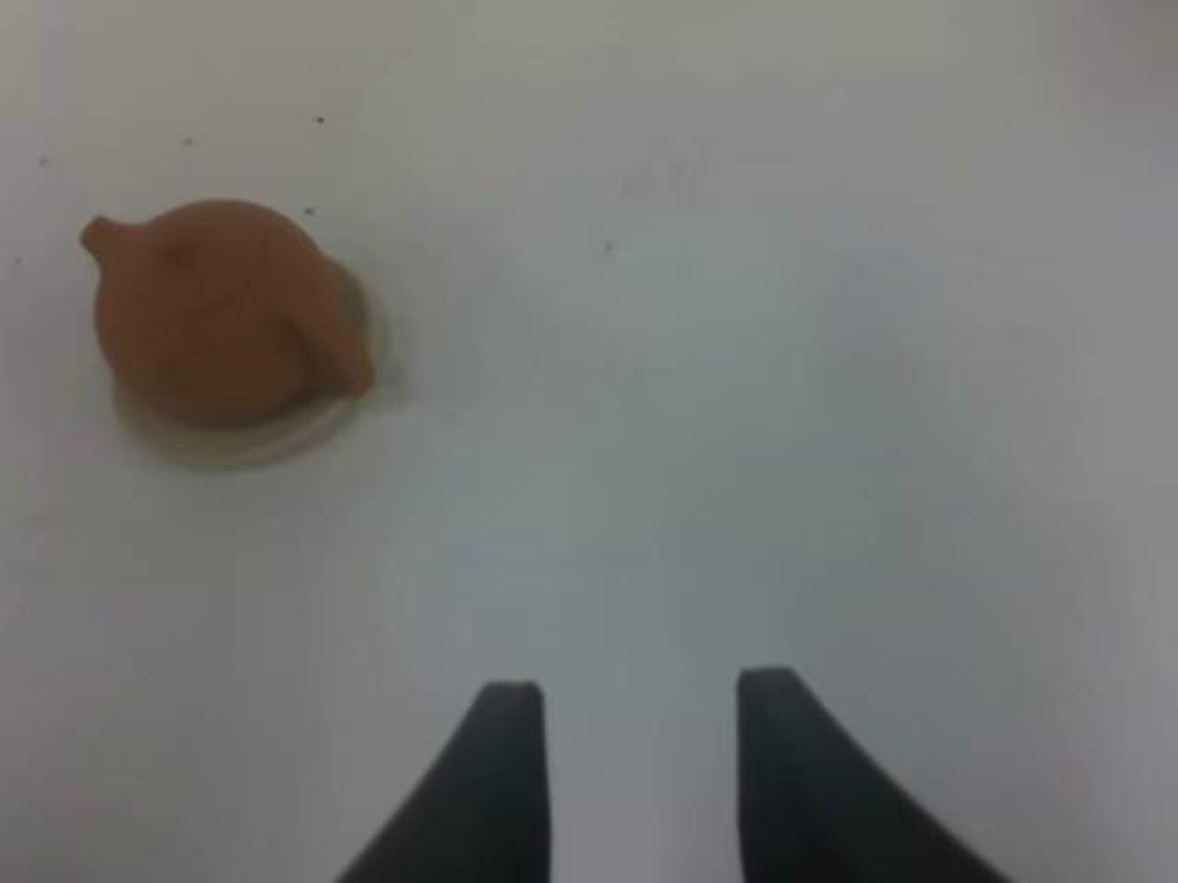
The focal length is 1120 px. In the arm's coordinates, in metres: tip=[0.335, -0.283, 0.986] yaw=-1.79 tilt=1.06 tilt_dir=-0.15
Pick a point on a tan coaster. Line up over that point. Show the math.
Tan coaster: at (242, 446)
Where the gripper would land: below the image
Offset right in the image: about -0.150 m
Offset up in the image: about 0.213 m
Image right, in the arm's axes = (cos(yaw), sin(yaw)) = (cos(-1.79), sin(-1.79)) = (-0.217, -0.976)
Image up, in the arm's axes = (-sin(yaw), cos(yaw)) = (0.976, -0.217)
Move = offset right * image right + offset up * image up = -0.150 * (-0.217, -0.976) + 0.213 * (0.976, -0.217) = (0.240, 0.100) m
Goal = tip + move = (0.335, -0.283) + (0.240, 0.100) = (0.575, -0.183) m
Length of the move = sqrt(0.240^2 + 0.100^2) = 0.260 m
Lined up before the move (within 0.02 m)? 0.260 >= 0.02, so no
